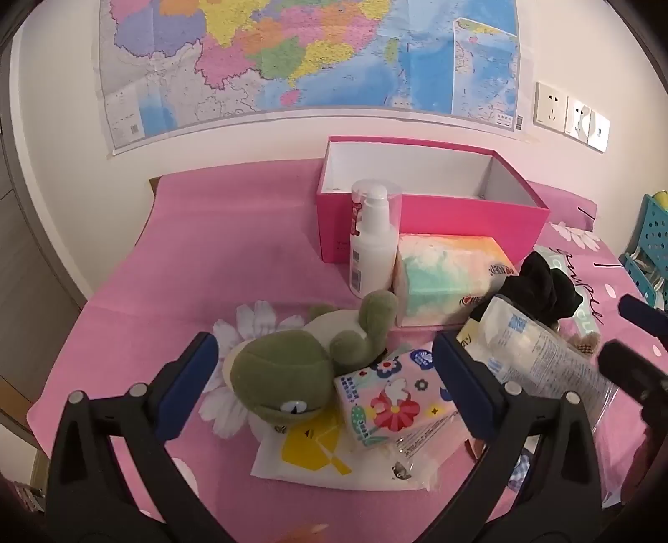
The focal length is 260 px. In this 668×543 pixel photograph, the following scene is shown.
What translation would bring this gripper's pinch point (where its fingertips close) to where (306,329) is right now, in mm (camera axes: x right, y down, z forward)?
(-12, 12, 46)

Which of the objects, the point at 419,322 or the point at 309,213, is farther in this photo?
the point at 309,213

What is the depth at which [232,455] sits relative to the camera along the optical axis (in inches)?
5.64

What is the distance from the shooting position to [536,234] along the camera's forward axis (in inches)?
9.44

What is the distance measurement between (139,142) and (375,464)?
69.0 centimetres

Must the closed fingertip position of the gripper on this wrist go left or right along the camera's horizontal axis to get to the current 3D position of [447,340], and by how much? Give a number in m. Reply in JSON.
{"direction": "right", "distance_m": 0.052}

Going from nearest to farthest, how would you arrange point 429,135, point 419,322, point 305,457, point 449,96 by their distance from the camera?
point 305,457, point 419,322, point 449,96, point 429,135

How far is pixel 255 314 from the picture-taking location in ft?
0.79

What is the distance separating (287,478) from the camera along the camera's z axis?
128 mm

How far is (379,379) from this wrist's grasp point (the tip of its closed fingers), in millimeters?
53

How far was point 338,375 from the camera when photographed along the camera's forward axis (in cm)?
15.6

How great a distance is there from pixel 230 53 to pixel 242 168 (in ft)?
0.75

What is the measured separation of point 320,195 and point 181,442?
25.5cm

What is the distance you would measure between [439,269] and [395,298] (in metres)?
0.06

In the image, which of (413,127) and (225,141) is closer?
(413,127)

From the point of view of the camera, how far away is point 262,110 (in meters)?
0.39

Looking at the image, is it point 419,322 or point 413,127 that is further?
point 413,127

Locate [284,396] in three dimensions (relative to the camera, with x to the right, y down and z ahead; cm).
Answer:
(-2.2, 7.6, 13.1)

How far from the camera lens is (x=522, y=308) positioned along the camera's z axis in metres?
0.15

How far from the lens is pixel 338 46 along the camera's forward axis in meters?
0.30

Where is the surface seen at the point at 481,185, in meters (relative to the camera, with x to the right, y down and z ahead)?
(0.278, -0.136, 0.377)

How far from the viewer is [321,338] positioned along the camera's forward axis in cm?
16.4

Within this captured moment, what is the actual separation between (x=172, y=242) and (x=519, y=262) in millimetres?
514

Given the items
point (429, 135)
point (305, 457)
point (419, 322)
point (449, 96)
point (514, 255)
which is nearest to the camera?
point (305, 457)

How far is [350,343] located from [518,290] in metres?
0.14

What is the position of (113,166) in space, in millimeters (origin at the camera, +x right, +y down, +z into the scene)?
(-562, -256, 478)

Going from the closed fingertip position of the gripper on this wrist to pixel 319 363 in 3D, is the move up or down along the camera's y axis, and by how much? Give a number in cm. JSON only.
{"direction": "down", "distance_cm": 2.6}
